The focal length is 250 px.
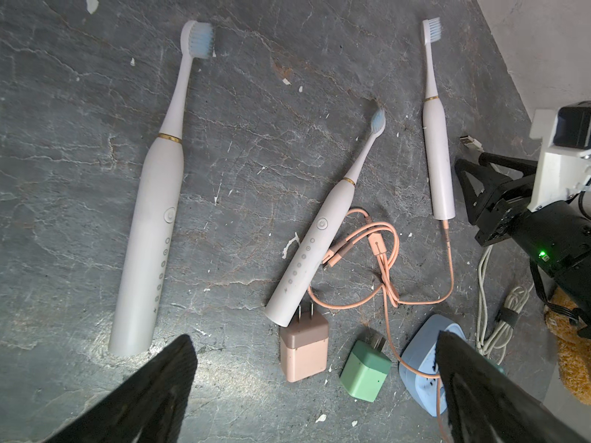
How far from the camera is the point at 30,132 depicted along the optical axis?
0.161 meters

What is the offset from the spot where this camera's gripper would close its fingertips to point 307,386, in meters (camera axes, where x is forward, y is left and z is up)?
(0.166, -0.005, -0.113)

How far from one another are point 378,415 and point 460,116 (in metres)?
0.378

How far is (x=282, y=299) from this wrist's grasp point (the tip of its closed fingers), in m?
0.122

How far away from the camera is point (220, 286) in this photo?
216 mm

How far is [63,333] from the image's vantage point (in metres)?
0.180

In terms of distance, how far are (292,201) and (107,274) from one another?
0.474ft

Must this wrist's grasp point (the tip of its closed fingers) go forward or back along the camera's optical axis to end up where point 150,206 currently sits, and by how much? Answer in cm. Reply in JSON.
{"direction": "forward", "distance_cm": 7.4}

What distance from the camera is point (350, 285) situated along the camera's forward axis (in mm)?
269

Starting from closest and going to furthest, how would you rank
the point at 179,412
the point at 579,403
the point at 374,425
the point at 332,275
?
1. the point at 179,412
2. the point at 332,275
3. the point at 374,425
4. the point at 579,403

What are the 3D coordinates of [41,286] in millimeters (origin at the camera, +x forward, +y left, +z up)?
(173, 159, -38)

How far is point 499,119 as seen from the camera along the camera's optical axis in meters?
0.345

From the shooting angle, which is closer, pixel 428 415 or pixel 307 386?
pixel 307 386

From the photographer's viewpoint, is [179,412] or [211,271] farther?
[211,271]

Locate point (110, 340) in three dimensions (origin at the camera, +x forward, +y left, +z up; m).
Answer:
(0.178, 0.121, -0.073)

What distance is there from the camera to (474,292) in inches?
14.52

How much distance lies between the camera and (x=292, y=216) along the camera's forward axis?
0.232 meters

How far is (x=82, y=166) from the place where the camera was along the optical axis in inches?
6.76

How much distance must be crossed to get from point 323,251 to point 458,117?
0.855 ft

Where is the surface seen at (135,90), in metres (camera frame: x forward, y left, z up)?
(0.176, 0.108, 0.084)

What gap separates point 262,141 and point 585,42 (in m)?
0.436

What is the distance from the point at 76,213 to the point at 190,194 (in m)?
0.068

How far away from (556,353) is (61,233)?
34.59 inches

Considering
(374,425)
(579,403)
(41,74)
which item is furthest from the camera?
(579,403)

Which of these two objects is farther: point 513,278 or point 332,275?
point 513,278

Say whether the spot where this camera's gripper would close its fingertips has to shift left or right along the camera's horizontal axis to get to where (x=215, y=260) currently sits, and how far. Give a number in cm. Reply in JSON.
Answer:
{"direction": "left", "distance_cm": 7.3}

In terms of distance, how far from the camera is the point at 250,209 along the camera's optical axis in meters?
0.217
